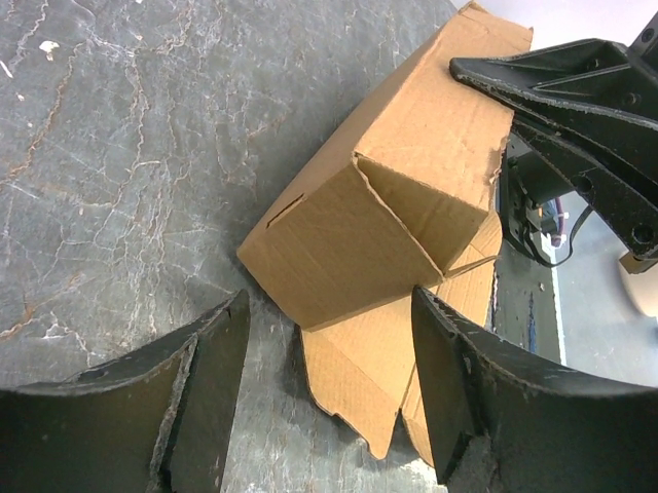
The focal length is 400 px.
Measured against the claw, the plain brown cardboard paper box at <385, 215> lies right.
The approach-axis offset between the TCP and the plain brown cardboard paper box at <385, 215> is 0.6 inches.
